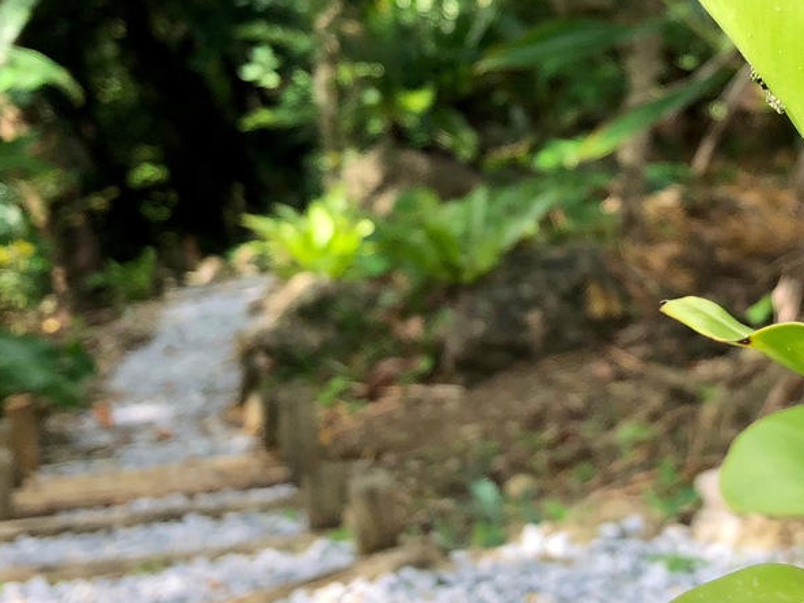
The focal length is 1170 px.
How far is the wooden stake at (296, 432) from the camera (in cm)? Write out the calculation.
Endpoints: (290, 382), (299, 484)
True size: about 27.8 cm
Size in the image = sqrt((299 - 290)^2 + (484 - 382)^2) = 102 px
Distance from the camera = focal length * true size / size in the image = 1170 * 27.8 / 102 = 318.9 cm
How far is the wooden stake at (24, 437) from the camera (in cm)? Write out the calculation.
Endpoints: (15, 394), (32, 474)
True size: about 24.5 cm
Size in the image = sqrt((32 - 15)^2 + (474 - 394)^2) = 82 px
Distance from the camera = focal length * true size / size in the image = 1170 * 24.5 / 82 = 349.6 cm
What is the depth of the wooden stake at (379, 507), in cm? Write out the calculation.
Endpoints: (374, 468), (374, 553)
True size: about 17.3 cm
Size in the image = 553 - 468 = 85 px
Distance from the camera = focal length * true size / size in the image = 1170 * 17.3 / 85 = 238.1 cm
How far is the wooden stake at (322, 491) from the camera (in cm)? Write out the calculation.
Endpoints: (326, 460), (320, 531)
True size: about 16.5 cm
Size in the image = sqrt((326 - 320)^2 + (531 - 460)^2) = 71 px
Distance from the camera = focal length * true size / size in the image = 1170 * 16.5 / 71 = 271.9 cm
